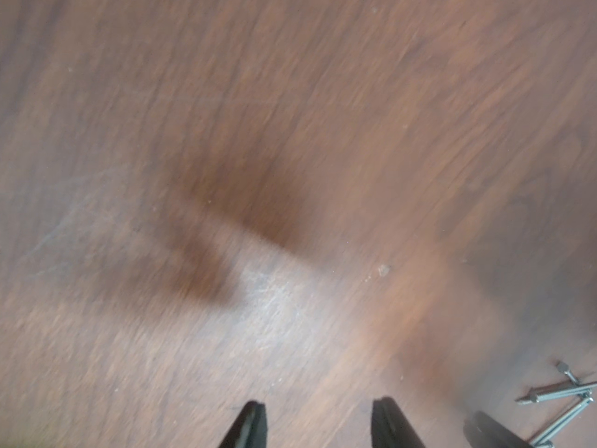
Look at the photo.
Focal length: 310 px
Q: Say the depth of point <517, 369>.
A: Approximately 19 cm.
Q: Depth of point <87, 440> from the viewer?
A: Approximately 12 cm.
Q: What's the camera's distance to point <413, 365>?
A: Approximately 16 cm.
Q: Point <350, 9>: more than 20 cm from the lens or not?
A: Nope.
